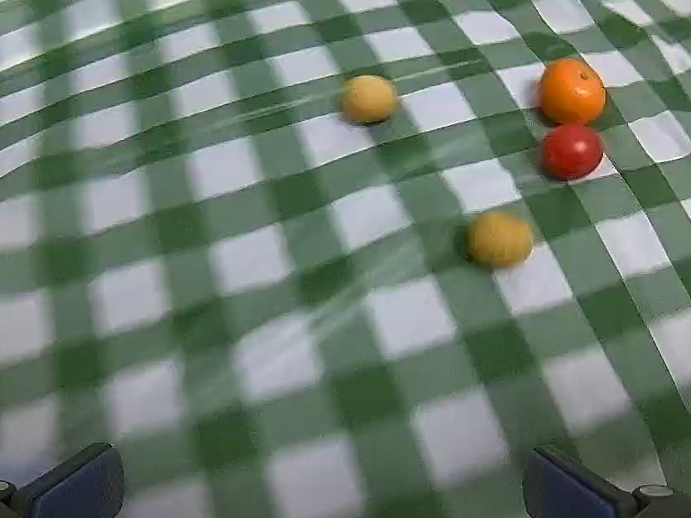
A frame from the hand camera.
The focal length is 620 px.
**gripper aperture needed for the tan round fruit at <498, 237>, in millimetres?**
30 millimetres

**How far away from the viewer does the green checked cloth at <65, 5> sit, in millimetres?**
376 millimetres

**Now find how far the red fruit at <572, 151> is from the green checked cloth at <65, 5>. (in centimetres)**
35.1 centimetres

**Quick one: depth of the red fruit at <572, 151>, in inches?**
11.3 inches

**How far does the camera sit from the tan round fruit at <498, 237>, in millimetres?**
267 millimetres

